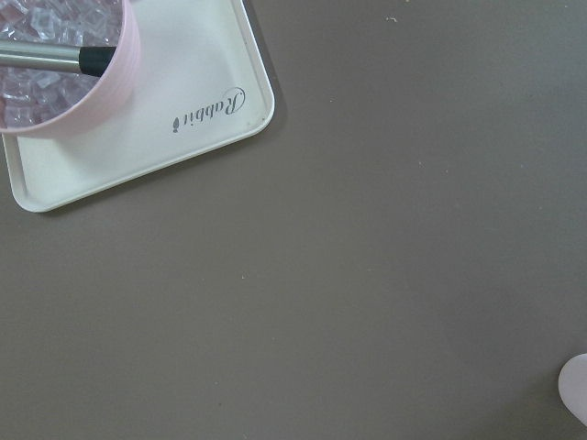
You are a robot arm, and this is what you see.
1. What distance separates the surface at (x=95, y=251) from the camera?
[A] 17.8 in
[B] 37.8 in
[A] 17.8 in
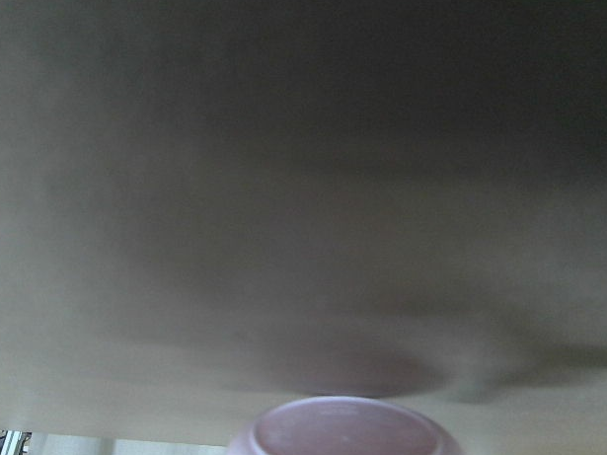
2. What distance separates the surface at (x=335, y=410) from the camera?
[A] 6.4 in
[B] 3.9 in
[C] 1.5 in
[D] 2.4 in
[B] 3.9 in
